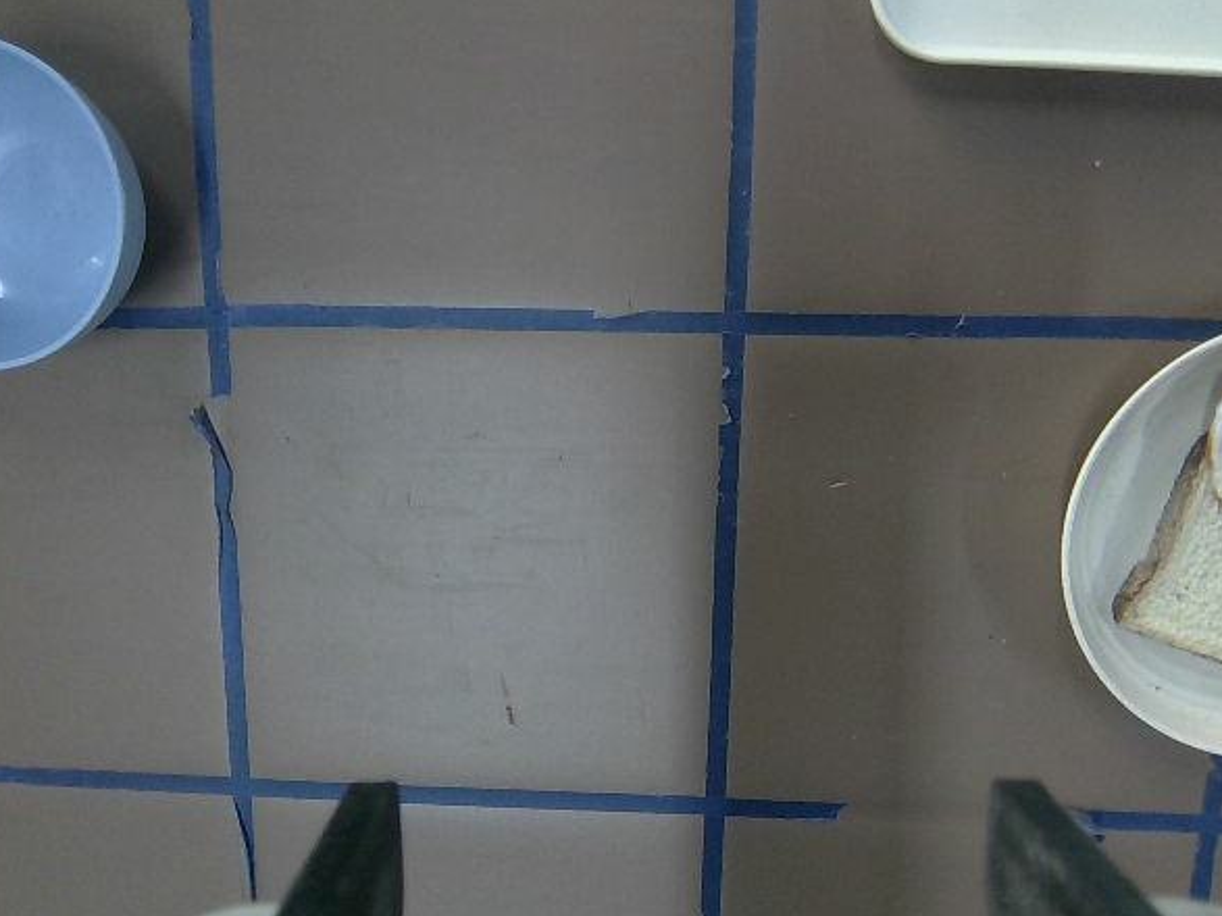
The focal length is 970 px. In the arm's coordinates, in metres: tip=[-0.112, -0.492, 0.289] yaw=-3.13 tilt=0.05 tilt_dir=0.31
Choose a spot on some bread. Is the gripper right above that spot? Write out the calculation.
Bread: pixel (1200, 592)
Going straight down, the gripper lands at: (671, 501)
Error right in the image ≈ 0.236 m
Error up in the image ≈ -0.041 m
Image right, in the arm's axes = (cos(yaw), sin(yaw)) = (cos(-3.13), sin(-3.13)) = (-1.000, -0.012)
Image up, in the arm's axes = (-sin(yaw), cos(yaw)) = (0.012, -1.000)
Move = error right × image right + error up × image up = 0.236 × (-1.000, -0.012) + (-0.041) × (0.012, -1.000) = (-0.236, 0.038) m
Goal = tip + move = (-0.112, -0.492) + (-0.236, 0.038) = (-0.348, -0.454) m
Length of the move = √((-0.236)² + 0.038²) = 0.239 m
Lined up (within 0.02 m)? 0.239 ≥ 0.02, so no
